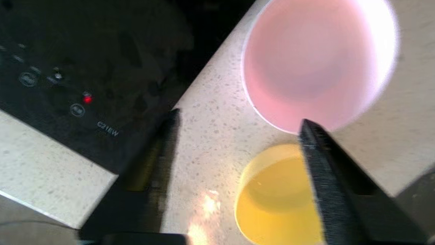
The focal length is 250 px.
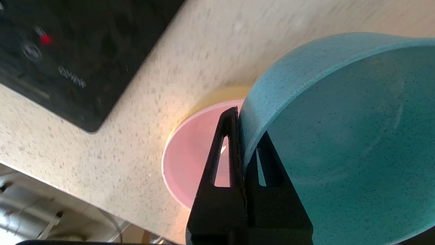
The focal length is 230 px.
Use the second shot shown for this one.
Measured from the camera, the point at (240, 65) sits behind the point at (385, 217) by 2.2 in.
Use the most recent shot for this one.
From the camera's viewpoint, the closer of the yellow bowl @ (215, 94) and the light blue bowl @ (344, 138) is the light blue bowl.
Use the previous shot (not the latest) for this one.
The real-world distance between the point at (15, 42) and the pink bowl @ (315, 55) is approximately 10.5 in.
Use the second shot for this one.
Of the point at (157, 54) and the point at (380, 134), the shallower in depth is the point at (380, 134).
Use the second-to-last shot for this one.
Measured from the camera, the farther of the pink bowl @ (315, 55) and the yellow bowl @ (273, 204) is the yellow bowl.
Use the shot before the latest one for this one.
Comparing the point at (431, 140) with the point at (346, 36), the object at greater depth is the point at (431, 140).
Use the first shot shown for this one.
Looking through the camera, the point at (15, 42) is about 8.3 in away.
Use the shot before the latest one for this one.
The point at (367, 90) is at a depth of 8.3 in.
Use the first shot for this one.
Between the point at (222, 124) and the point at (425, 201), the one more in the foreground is the point at (222, 124).
